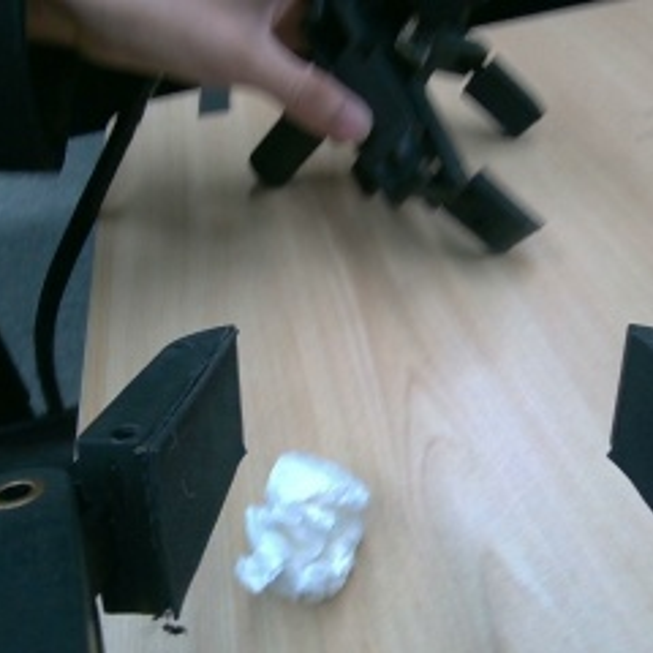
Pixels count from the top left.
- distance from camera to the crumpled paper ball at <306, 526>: 7 inches
